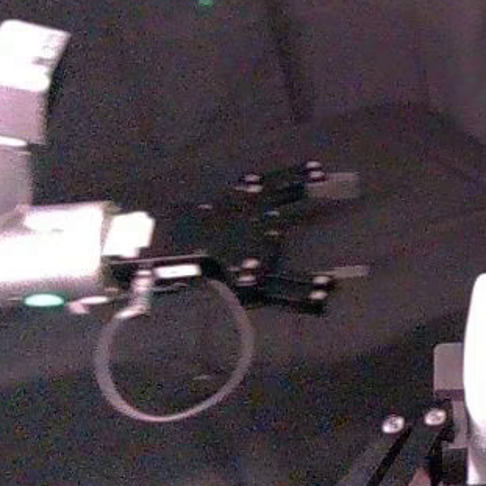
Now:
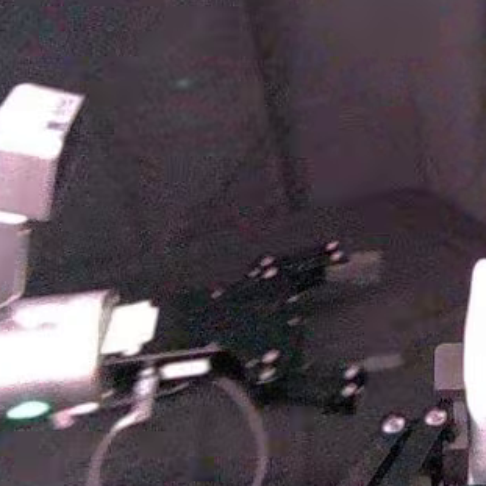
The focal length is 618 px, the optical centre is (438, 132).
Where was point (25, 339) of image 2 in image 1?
[36, 242]
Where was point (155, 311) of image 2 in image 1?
[151, 220]
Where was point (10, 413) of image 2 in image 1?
[28, 302]
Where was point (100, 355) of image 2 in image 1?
[102, 257]
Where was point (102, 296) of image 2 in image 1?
[102, 206]
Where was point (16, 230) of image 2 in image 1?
[17, 152]
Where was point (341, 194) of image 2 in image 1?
[342, 104]
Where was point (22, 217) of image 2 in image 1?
[20, 142]
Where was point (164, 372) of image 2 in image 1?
[159, 273]
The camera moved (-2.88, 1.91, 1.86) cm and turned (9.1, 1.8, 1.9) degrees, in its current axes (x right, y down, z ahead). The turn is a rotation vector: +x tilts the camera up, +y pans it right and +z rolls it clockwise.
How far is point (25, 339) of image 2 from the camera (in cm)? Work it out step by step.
In image 1: (36, 242)
Lens distortion: too large to triangulate
Depth by eye ≈ 29.8 cm
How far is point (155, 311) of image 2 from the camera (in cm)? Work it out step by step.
In image 1: (151, 220)
Lens distortion: small
Without the rotation = (151, 220) rotated by (-9.1, -1.8, -1.9) degrees = (120, 336)
Shift in x = 120 − 155 = -35 px
Pixels from centre = 120 − 438 = -318 px
Depth = (focal length × move right − pixels from centre × move ahead) ÷ shift = (618 × (-2.88) − (-318) × 1.86) ÷ (-35) = (-1779.84 − (-591.48)) ÷ (-35) = -1188.36 ÷ (-35) = 34.0 cm
